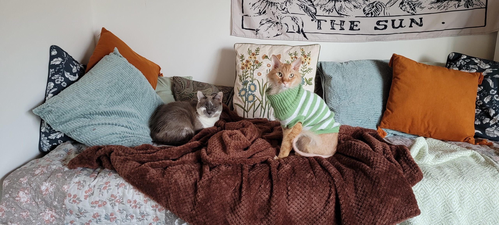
approx. length of the orange tabby cat @ (296, 133):
42 cm
the orange velvet pillow @ (431, 101) width (real):
41 cm
the orange velvet pillow @ (431, 101) compared to the orange tabby cat @ (296, 133), nearer:
The orange tabby cat
